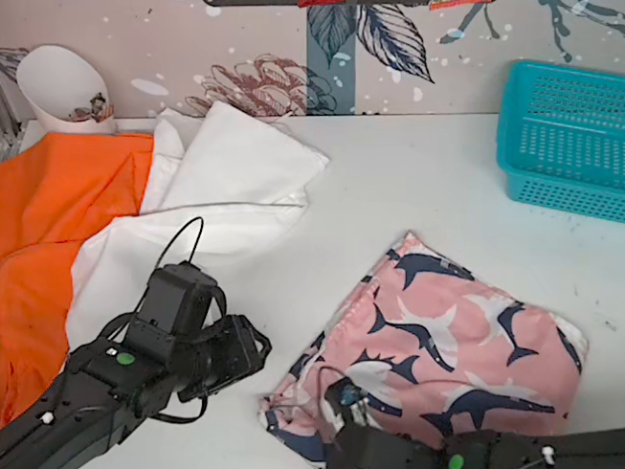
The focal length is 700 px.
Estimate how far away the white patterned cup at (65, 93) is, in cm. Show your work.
True size ~ 12.1 cm
Edge pixels: (39, 119), (91, 67)
Apparent size = sqrt((91 - 39)**2 + (119 - 67)**2) = 74 px
Distance = focal length * true size / apparent size = 700 * 12.1 / 74 = 114.5 cm
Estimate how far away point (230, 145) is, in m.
1.153
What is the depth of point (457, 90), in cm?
124.3
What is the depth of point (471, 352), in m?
0.933
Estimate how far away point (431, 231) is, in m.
1.077
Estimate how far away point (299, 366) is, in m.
0.924
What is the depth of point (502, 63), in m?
1.216
